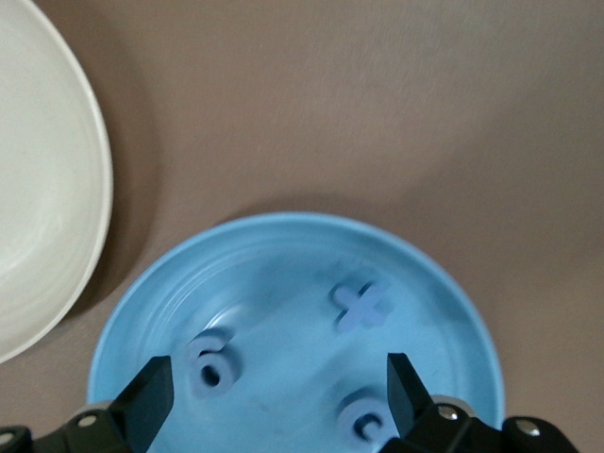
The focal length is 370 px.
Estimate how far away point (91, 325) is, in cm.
20.0
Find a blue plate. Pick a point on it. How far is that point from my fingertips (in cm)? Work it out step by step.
Where the fingertips would meet: pixel (279, 361), depth ≈ 16.4 cm
Blue plate: pixel (309, 296), depth ≈ 19.1 cm
Ahead = object depth - fingertip depth = 19.1 - 16.4 = 2.7 cm
Right of the fingertips ≈ 1.3 cm
Down from the fingertips ≈ -2.4 cm
Straight-line distance = sqrt(ahead^2 + right^2 + down^2) = sqrt(2.7^2 + 1.3^2 + (-2.4)^2) = 3.8 cm
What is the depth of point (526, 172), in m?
0.186
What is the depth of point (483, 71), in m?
0.180
